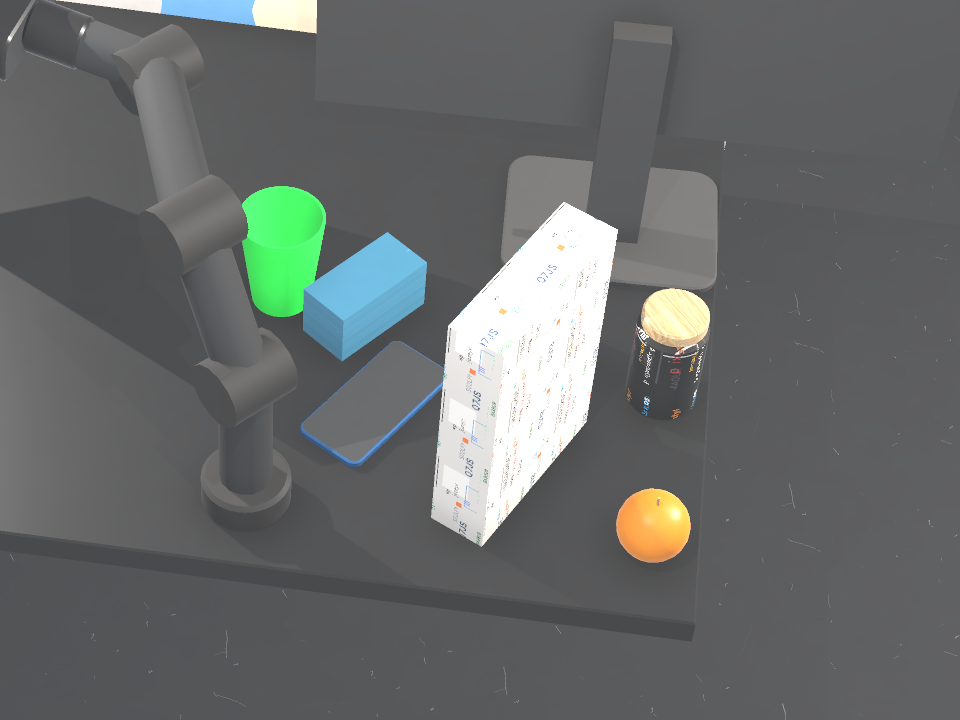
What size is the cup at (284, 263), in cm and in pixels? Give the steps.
Real size ≈ 12.8 cm
Opposite edges: (284, 186), (284, 316)
Size in pixels = 316 − 186 = 130 px
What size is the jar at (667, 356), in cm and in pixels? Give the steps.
Real size ≈ 13.0 cm
Opposite edges: (655, 418), (680, 290)
Size in pixels = √((680 − 655)² + (418 − 290)²) = 130 px
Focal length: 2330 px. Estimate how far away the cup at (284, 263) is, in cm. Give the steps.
Depth = focal length × real size / size in pixels = 2330 × 12.8 / 130 = 229.4 cm
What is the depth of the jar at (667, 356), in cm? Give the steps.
Depth = focal length × real size / size in pixels = 2330 × 13.0 / 130 = 233.0 cm
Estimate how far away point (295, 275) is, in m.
2.25
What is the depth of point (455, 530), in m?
2.14
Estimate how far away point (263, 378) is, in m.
2.00
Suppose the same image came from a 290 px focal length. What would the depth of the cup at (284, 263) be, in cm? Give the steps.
Depth = focal length × real size / size in pixels = 290 × 12.8 / 130 = 28.6 cm
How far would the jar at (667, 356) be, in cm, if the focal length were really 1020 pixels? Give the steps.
Depth = focal length × real size / size in pixels = 1020 × 13.0 / 130 = 102.0 cm
